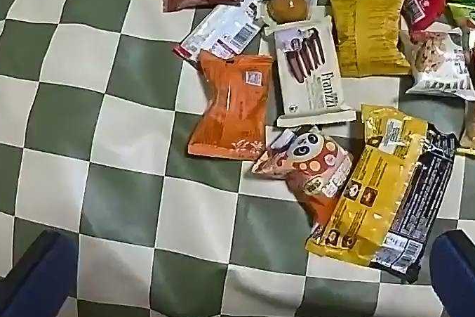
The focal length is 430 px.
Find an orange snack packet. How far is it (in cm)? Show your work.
Position in the image: (231, 128)
Edge pixels: (224, 157), (234, 56)
Apparent span = √((234 - 224)² + (157 - 56)²) = 101 px
Actual span ≈ 8.8 cm
Distance from the camera = focal length × actual span / apparent span = 430 × 8.8 / 101 = 37.5 cm
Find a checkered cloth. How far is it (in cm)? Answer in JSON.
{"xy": [74, 110], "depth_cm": 36.3}
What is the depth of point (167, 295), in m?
0.33
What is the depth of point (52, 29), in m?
0.39
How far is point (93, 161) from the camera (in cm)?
35.0
